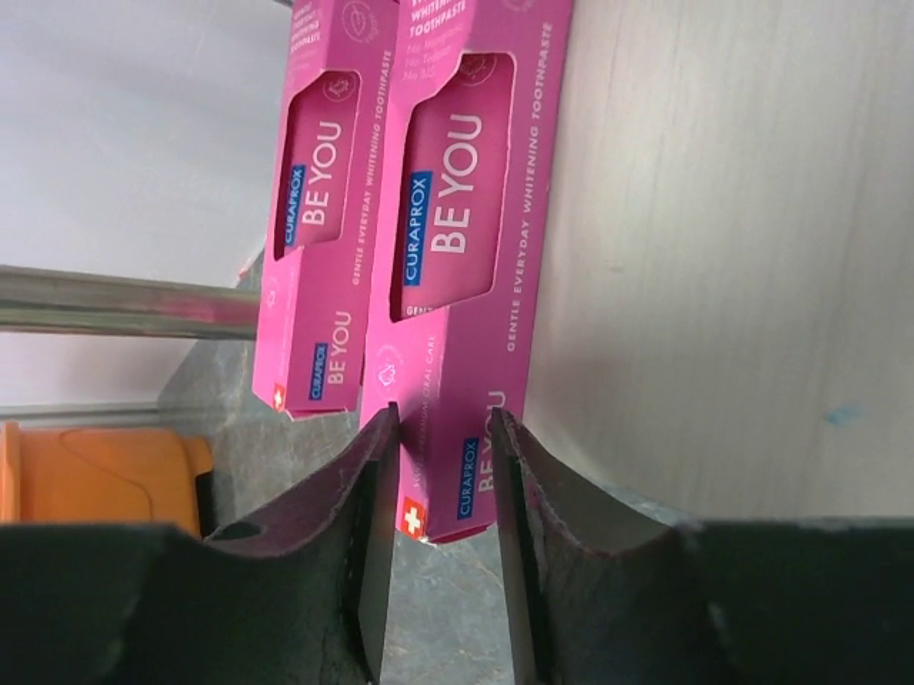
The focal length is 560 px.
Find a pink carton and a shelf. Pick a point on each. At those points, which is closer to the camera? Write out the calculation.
Pink carton: at (464, 257), depth ~ 15.1 cm
Shelf: at (714, 257), depth ~ 12.1 cm
Depths: 12.1 < 15.1
Answer: shelf
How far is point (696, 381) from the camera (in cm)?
12.3
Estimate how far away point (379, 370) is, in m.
0.17
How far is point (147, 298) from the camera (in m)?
0.23
